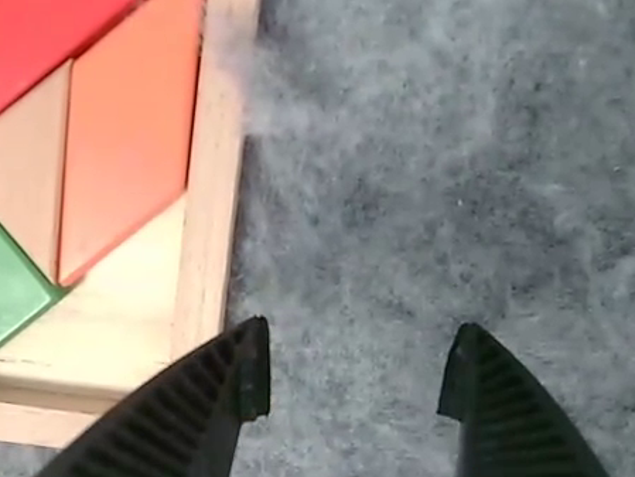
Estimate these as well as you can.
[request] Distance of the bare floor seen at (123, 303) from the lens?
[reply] ~6.1 inches
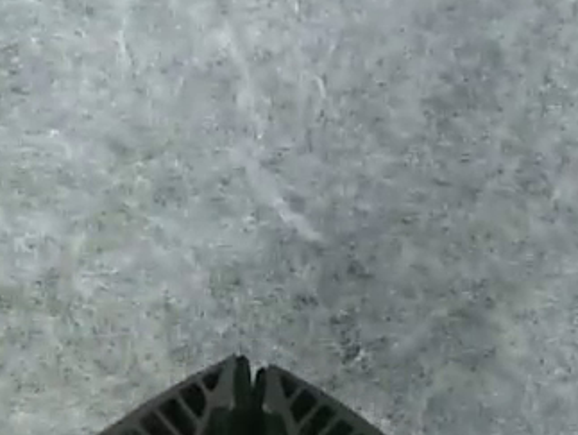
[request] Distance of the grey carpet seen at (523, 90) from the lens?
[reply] ~8.7 inches
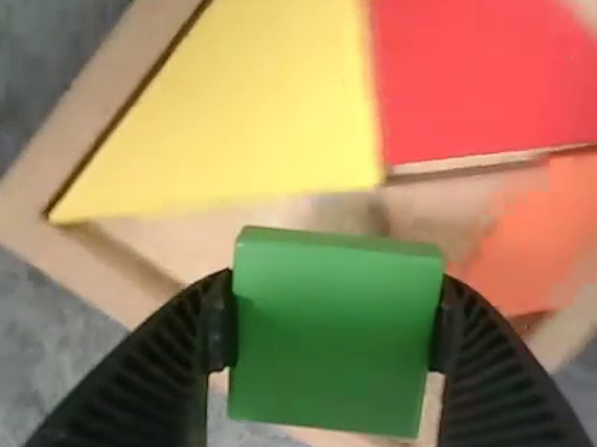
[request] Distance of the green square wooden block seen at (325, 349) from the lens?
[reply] ~4.7 inches
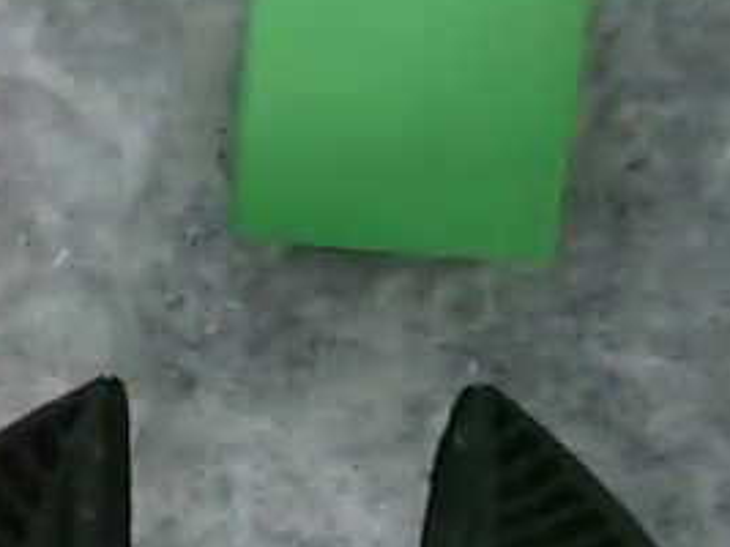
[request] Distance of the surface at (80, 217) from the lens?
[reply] ~5.8 inches
